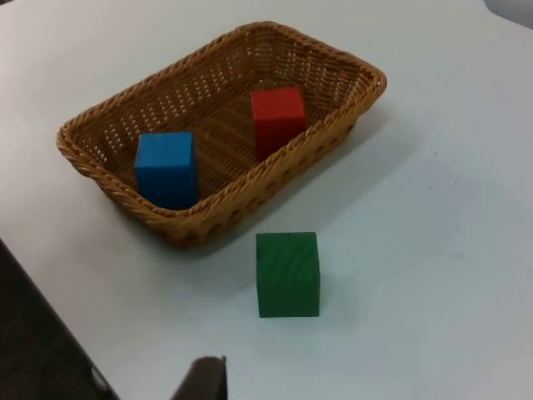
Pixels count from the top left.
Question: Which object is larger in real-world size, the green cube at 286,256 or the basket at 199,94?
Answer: The basket

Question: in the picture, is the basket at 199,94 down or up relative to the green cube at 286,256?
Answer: Up

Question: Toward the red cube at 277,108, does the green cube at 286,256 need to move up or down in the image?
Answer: Up

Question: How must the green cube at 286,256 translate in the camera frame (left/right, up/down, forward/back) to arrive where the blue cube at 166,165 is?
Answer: Left 10 cm; up 8 cm; forward 6 cm

